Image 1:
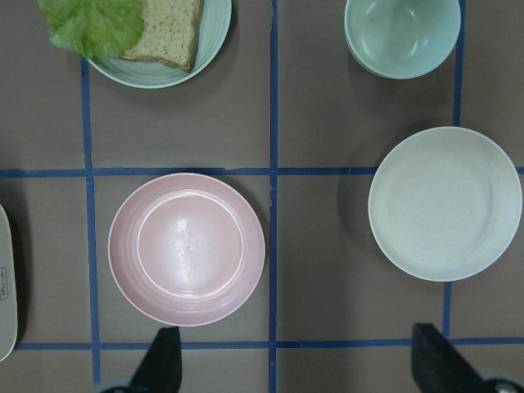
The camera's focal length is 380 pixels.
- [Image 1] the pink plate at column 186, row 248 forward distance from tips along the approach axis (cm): 34.5
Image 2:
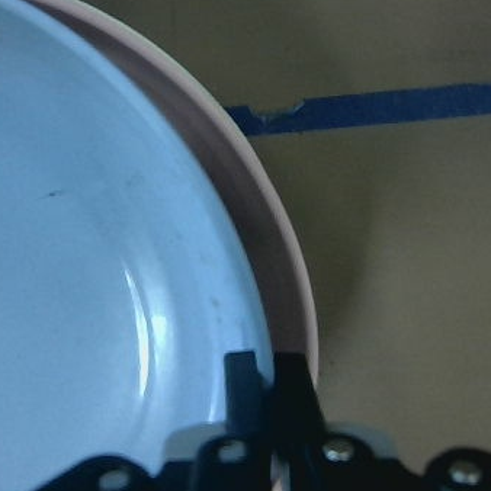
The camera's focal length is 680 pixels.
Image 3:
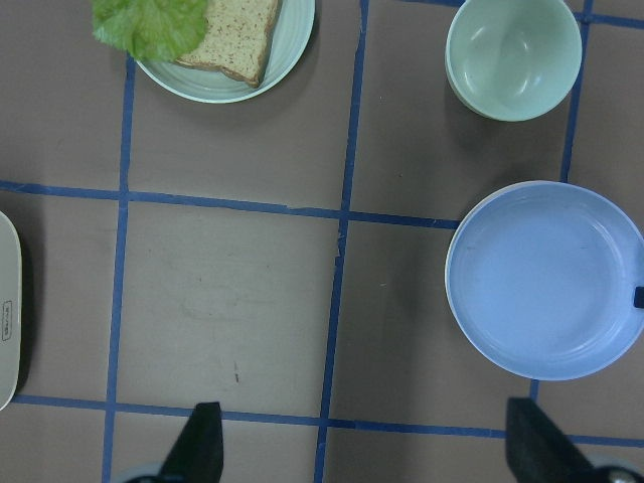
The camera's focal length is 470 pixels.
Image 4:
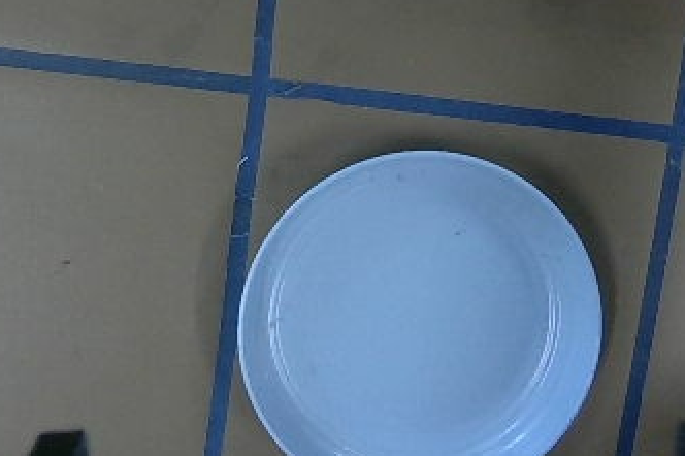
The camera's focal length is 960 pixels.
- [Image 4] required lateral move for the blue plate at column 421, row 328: right
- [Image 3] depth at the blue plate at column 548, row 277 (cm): 52.3
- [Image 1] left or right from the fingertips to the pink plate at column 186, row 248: left
